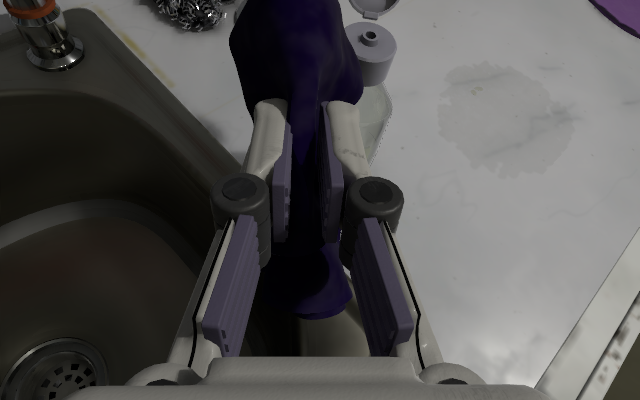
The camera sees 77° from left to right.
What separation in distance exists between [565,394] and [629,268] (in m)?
0.123

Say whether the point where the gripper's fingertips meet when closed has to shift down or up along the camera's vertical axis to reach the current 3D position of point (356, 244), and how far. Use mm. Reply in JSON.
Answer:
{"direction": "down", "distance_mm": 27}

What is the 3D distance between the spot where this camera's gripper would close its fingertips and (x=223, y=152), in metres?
0.193

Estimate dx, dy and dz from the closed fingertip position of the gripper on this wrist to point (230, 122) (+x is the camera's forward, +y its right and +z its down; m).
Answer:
(0.199, -0.069, -0.049)

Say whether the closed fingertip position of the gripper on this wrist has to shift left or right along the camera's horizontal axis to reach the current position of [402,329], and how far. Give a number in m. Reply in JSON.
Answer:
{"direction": "right", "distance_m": 0.021}

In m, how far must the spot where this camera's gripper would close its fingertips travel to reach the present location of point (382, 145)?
0.219

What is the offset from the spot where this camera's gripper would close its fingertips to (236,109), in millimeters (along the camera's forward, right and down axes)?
(206, -66, -61)

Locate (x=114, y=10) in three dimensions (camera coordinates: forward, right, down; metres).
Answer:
(0.379, -0.193, -0.178)

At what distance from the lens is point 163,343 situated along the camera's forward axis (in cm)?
40.1

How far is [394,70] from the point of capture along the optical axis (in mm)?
392

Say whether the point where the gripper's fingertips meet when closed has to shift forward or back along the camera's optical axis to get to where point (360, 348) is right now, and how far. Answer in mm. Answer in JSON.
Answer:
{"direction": "forward", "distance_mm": 125}

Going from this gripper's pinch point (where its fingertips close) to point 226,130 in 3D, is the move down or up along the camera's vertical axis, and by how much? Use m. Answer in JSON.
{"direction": "up", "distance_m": 0.041}

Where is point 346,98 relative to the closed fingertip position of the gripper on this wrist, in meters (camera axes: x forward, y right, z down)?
(0.034, 0.016, -0.027)

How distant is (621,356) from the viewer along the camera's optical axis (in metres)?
0.283

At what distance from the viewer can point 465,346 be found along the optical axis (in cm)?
27.1

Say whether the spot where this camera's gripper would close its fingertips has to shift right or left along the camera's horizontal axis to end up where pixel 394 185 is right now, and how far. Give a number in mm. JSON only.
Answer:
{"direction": "right", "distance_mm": 24}

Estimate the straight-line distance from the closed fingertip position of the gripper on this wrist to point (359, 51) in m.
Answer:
0.090

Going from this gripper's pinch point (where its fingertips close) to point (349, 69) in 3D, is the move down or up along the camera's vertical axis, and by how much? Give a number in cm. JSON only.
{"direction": "up", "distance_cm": 3.7}

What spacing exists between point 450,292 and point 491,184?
0.353 ft

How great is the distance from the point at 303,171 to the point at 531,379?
23.9 cm
